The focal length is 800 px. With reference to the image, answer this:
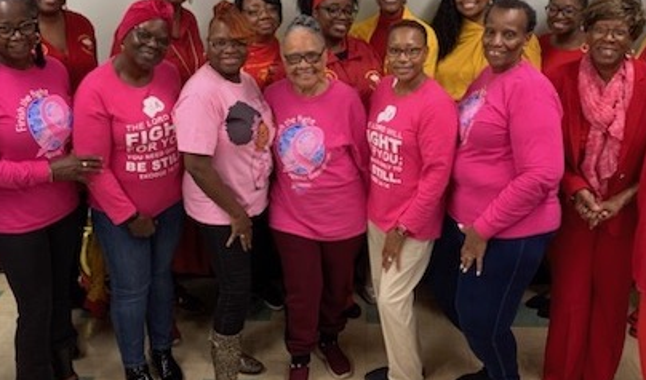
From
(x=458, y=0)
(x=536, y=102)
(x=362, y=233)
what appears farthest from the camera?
(x=458, y=0)

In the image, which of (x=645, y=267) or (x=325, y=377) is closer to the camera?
(x=645, y=267)

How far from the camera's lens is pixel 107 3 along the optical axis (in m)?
3.72

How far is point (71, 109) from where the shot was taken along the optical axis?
8.48 ft

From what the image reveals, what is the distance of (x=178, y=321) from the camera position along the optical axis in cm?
363

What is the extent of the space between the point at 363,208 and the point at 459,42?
3.39 ft

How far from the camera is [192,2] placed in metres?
3.71

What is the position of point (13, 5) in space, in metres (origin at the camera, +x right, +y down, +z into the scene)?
(-0.91, -0.54, 2.38)

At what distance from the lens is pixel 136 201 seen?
2679 millimetres

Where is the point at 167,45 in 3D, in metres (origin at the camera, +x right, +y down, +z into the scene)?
(-0.49, -0.46, 2.56)

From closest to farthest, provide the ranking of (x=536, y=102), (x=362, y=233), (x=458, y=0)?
(x=536, y=102), (x=362, y=233), (x=458, y=0)

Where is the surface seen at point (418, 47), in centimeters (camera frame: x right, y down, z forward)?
(29, -44, 245)

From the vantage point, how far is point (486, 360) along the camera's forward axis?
2767 mm

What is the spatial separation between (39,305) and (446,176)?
1.41 m

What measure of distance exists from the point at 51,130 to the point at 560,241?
1.72 metres

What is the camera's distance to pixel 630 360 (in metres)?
3.26

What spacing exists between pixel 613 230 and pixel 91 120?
5.61ft

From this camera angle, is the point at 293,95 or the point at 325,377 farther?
the point at 325,377

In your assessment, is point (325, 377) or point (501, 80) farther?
point (325, 377)

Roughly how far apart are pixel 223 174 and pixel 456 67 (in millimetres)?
1191

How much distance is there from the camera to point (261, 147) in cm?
265

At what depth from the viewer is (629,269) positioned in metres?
2.65

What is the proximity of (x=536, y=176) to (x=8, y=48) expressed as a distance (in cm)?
161
